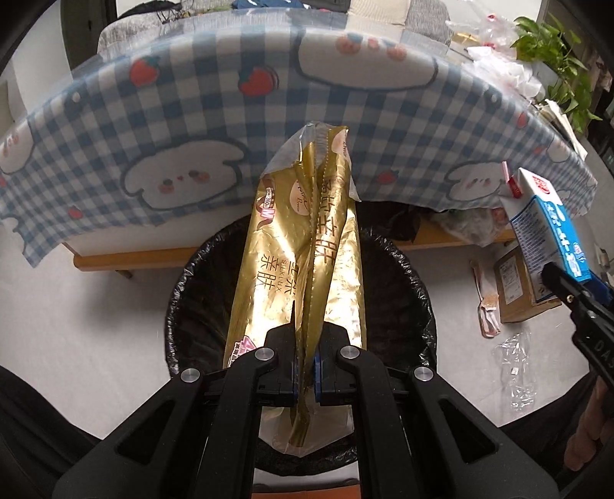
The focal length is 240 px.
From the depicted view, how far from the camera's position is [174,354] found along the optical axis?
18.6cm

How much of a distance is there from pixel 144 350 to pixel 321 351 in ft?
1.71

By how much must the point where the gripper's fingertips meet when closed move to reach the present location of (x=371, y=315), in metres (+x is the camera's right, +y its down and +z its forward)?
(0.096, 0.056, 0.193)

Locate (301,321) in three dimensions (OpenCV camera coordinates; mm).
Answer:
(-1, 26, 87)

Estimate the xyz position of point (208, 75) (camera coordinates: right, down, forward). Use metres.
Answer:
(-0.062, -0.113, 0.111)

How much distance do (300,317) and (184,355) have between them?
17.9cm

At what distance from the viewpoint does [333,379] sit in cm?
6.7

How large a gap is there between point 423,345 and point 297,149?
0.723ft

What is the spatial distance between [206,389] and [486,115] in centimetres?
28.0

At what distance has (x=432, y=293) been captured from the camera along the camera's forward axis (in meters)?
0.53

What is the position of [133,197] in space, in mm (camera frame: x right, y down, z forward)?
(-170, -54, 185)

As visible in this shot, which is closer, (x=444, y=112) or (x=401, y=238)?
(x=444, y=112)

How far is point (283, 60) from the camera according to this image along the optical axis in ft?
0.36

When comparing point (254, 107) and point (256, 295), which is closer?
point (256, 295)

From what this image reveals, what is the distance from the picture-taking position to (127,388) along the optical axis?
0.35m

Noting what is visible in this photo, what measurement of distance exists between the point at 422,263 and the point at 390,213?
11.18 inches

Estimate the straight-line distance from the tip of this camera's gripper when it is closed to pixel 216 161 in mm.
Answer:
142

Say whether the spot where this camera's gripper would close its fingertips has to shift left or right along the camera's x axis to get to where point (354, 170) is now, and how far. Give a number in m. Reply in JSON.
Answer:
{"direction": "right", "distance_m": 0.047}

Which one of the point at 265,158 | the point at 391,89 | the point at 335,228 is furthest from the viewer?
the point at 265,158

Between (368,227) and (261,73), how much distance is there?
0.20 meters

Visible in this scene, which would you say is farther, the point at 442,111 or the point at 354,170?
the point at 354,170

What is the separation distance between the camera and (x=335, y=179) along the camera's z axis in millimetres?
99

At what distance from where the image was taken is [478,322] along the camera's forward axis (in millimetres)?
503

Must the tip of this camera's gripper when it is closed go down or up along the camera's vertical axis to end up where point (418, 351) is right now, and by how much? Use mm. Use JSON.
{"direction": "down", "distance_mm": 71}

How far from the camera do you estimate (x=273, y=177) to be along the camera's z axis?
4.39 inches

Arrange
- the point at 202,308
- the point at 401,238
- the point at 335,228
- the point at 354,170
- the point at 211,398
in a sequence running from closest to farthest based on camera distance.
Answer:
the point at 211,398 < the point at 335,228 < the point at 354,170 < the point at 202,308 < the point at 401,238

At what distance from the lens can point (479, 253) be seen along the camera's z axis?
1.977 ft
